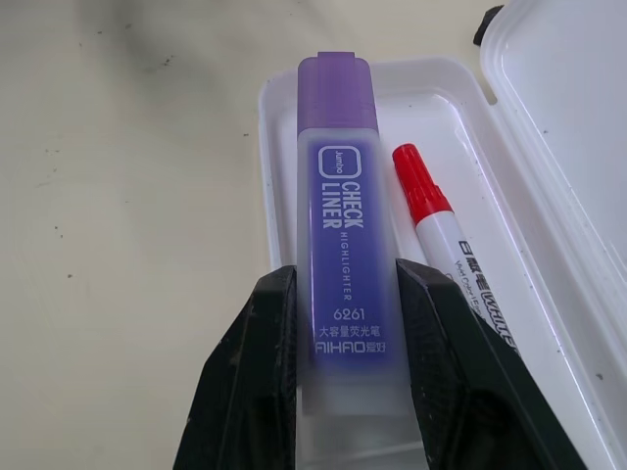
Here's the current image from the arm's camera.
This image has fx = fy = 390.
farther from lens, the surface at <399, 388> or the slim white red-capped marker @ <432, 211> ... the slim white red-capped marker @ <432, 211>
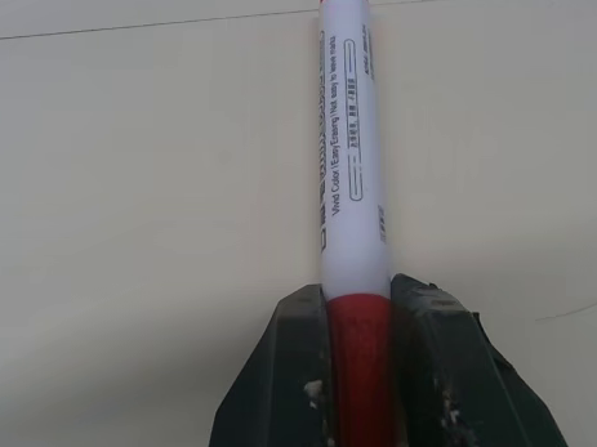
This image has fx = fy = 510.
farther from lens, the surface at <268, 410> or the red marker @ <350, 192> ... the red marker @ <350, 192>
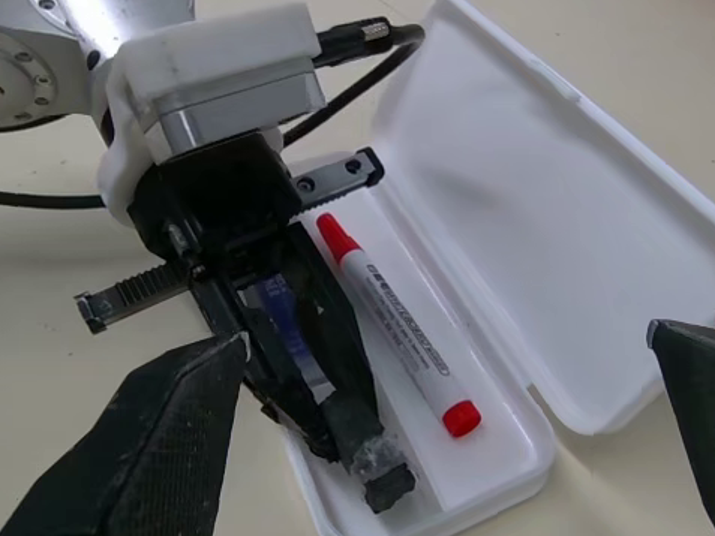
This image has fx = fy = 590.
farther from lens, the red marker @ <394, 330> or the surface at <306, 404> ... the red marker @ <394, 330>
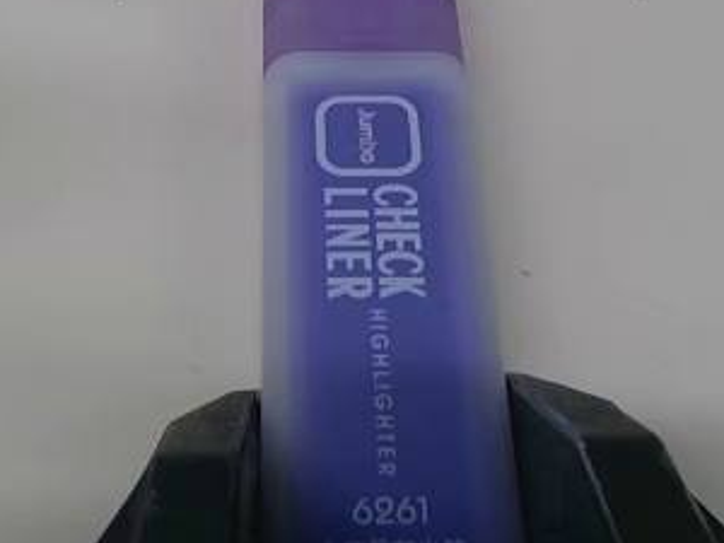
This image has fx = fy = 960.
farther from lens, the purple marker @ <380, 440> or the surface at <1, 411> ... the surface at <1, 411>
